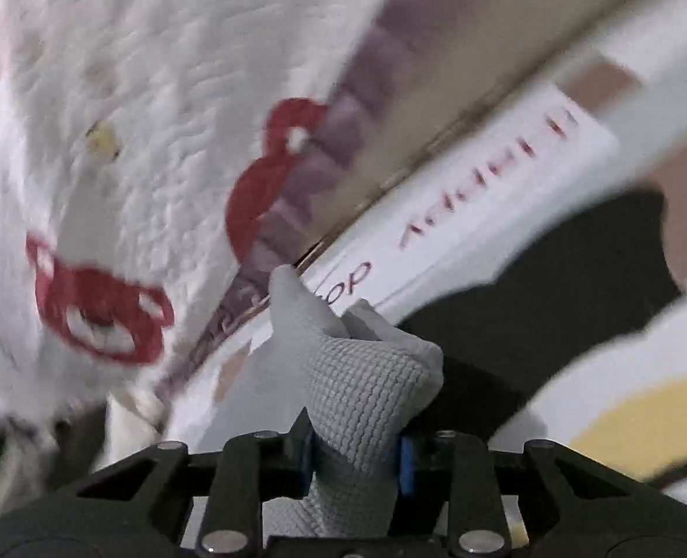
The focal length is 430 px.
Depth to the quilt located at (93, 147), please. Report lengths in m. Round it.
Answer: 0.38 metres
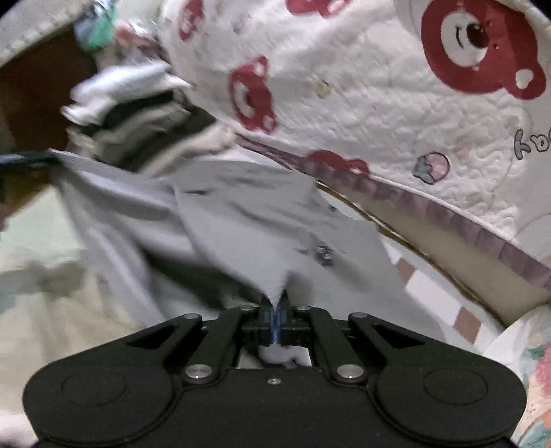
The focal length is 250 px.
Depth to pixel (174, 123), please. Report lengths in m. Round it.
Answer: 0.61 metres
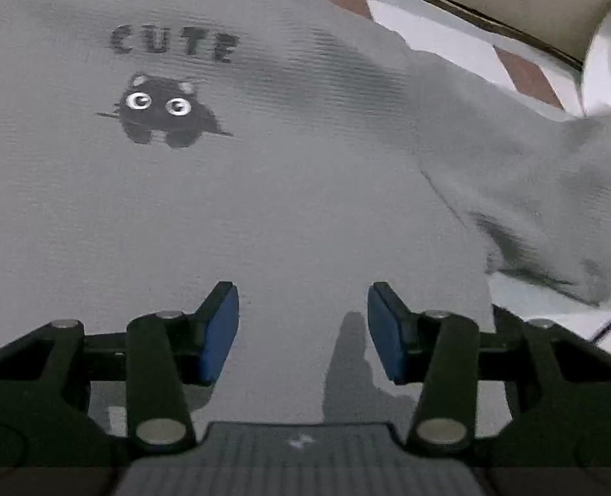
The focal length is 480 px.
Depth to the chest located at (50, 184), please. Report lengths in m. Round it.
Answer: 0.16 metres
